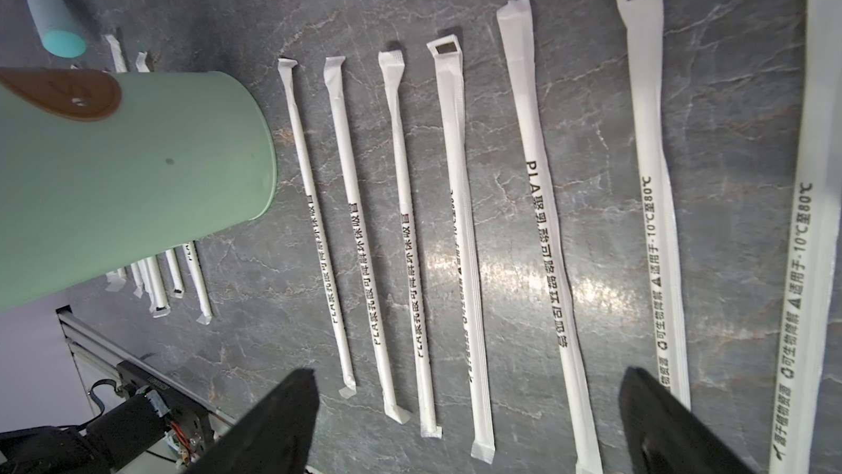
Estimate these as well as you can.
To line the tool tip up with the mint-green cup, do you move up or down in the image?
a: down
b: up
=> b
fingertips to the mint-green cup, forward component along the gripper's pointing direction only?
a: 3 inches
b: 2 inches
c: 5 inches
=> a
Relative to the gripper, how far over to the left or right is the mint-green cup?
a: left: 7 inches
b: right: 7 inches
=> a
